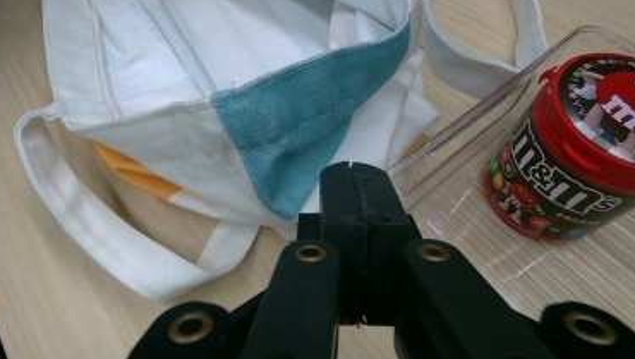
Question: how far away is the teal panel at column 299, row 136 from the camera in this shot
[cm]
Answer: That's 14.2 centimeters.

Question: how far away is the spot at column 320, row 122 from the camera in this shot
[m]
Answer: Around 0.147 meters.

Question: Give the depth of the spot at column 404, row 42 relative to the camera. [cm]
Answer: The camera is 15.4 centimeters from the spot at column 404, row 42.

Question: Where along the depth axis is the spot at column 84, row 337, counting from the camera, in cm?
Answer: Roughly 18.0 centimeters.

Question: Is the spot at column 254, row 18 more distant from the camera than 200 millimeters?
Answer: Yes

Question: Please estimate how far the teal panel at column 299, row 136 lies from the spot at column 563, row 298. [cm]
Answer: Estimated: 16.0 centimeters.

